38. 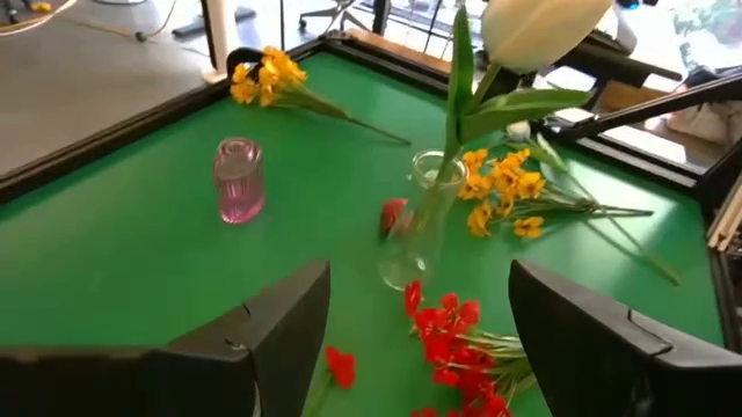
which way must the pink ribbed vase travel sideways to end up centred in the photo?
Right
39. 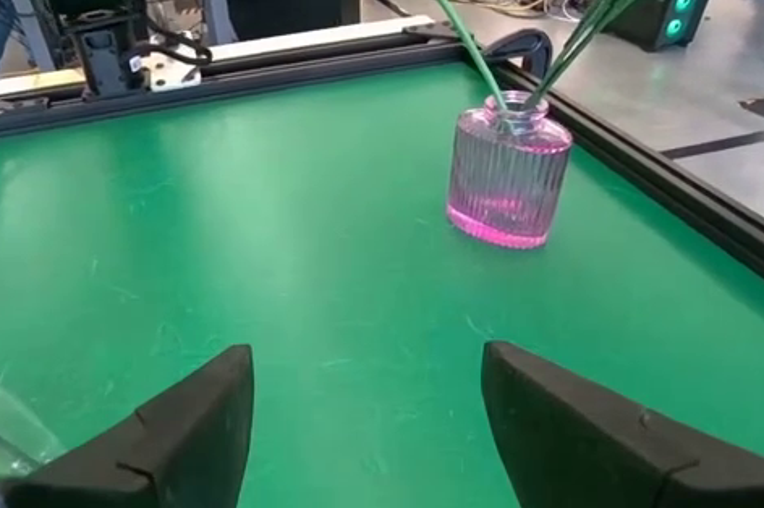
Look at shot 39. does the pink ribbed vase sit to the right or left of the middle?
Right
